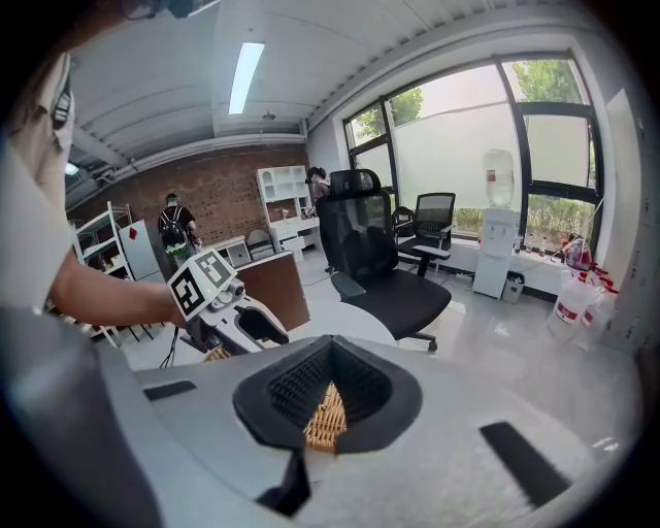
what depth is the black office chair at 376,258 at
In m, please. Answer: About 0.995 metres
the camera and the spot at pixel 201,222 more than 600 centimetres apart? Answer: No
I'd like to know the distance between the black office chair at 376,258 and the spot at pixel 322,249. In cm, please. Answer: About 256.1 centimetres
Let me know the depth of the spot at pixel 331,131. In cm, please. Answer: About 248.7 centimetres
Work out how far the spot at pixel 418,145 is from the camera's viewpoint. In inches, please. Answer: About 69.1 inches
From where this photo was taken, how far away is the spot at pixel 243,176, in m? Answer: About 2.669 metres
